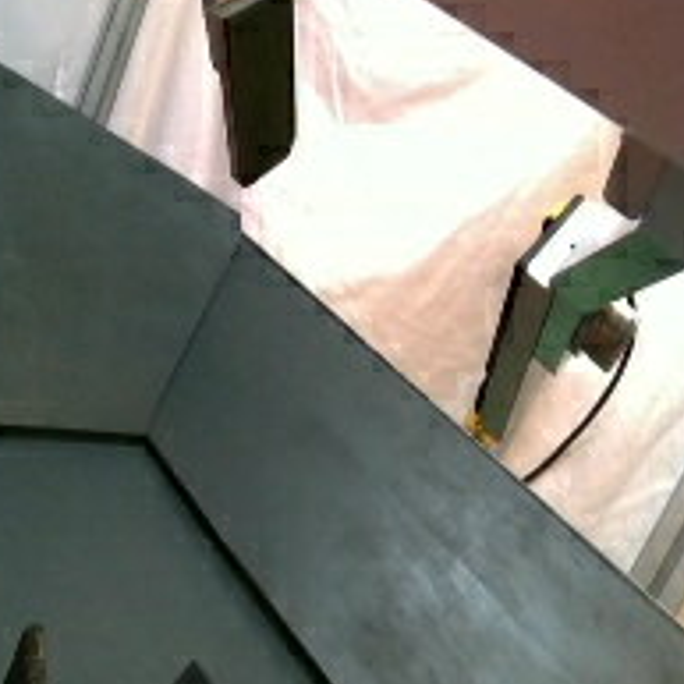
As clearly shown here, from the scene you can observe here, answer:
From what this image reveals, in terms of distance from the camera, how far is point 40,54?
900 millimetres

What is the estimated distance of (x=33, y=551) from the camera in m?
0.315

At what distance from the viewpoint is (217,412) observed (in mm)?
489

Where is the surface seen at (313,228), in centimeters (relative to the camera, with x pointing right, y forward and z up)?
(-3.4, 67.8, 10.2)

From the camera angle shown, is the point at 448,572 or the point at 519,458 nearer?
the point at 448,572

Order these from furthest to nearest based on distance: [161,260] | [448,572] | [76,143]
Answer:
[161,260], [76,143], [448,572]

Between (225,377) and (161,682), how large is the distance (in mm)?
244

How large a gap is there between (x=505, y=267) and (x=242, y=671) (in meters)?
0.375

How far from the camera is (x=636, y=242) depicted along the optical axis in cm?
9.1

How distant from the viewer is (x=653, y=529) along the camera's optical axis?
0.458 metres

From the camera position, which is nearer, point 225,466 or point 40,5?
point 225,466

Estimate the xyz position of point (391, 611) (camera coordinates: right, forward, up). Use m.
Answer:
(0.036, 0.392, -0.145)

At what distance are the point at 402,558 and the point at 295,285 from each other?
0.255m

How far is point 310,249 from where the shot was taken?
67.0 centimetres

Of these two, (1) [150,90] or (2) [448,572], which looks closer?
(2) [448,572]

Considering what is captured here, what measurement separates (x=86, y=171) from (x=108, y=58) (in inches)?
20.95

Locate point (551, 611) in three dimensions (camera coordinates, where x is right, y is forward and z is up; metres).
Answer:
(0.151, 0.394, -0.146)

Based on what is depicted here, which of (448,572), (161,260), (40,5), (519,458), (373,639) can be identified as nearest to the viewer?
(373,639)

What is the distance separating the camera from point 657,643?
38.3 centimetres

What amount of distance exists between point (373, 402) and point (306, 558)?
130 millimetres

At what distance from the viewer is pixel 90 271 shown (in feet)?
1.474

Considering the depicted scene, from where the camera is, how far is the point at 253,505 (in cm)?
43.8

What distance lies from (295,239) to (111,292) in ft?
0.879
